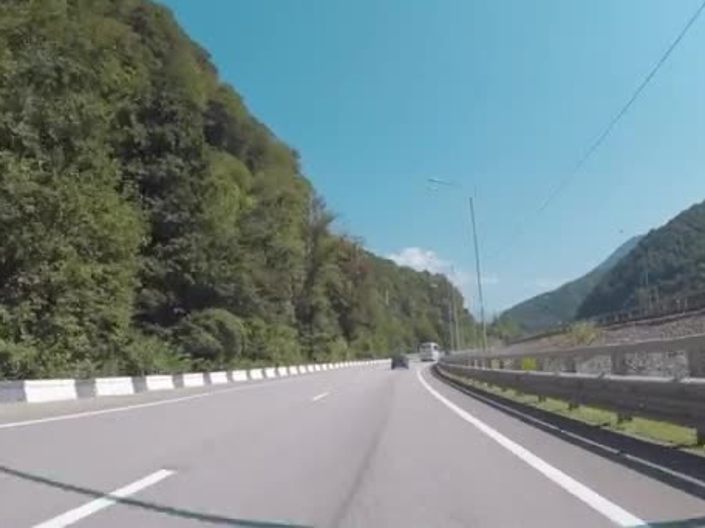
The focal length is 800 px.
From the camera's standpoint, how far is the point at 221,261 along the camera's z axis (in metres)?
50.9

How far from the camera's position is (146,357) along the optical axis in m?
35.9

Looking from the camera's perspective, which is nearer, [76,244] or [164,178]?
[76,244]

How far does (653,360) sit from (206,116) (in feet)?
170

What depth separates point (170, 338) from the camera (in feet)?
150

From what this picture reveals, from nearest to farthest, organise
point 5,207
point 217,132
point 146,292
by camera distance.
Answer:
point 5,207 < point 146,292 < point 217,132

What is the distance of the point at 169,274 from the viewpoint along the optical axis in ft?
154

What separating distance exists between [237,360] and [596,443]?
4231 cm

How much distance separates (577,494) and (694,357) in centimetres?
305

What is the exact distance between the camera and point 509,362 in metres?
27.8

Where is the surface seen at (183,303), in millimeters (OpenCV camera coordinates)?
(-10351, 2410, 48957)

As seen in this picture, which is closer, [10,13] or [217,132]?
[10,13]

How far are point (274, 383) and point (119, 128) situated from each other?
18.6m

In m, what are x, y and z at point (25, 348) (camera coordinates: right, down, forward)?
(-10.60, 2.73, 26.02)

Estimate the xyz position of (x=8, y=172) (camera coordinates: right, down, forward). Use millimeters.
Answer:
(-11506, -3077, 26862)

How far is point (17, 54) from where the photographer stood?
3005 cm

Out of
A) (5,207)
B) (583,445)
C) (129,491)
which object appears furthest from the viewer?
(5,207)

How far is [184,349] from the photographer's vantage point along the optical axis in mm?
45665

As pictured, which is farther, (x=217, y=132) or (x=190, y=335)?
(x=217, y=132)

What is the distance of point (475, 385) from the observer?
29.5m

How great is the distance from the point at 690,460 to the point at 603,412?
611 cm

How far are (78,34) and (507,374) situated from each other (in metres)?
25.4

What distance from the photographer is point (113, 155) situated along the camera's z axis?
4437cm
